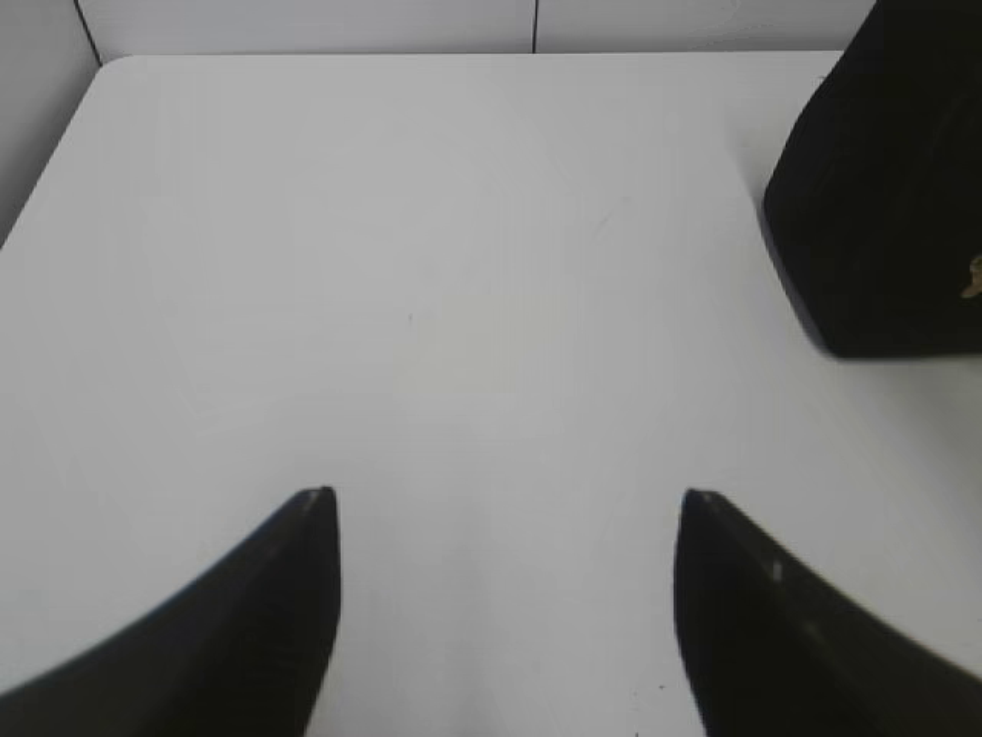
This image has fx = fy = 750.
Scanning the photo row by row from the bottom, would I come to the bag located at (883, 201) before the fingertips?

no

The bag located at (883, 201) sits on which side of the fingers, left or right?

right

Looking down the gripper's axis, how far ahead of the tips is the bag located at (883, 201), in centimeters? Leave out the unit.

29.9

